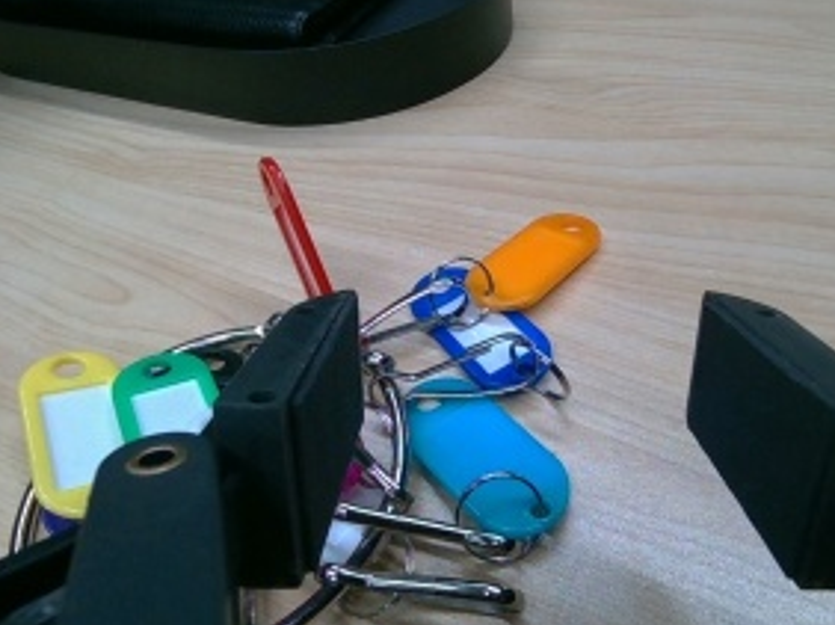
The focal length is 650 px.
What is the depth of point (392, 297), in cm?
18.1
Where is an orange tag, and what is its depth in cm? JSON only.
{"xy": [531, 265], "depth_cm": 17.6}
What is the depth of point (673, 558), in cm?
12.5
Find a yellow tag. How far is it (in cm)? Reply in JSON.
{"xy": [72, 433], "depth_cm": 14.1}
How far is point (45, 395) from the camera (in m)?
0.147
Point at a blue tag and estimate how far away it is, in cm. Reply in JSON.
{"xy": [484, 457], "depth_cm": 13.4}
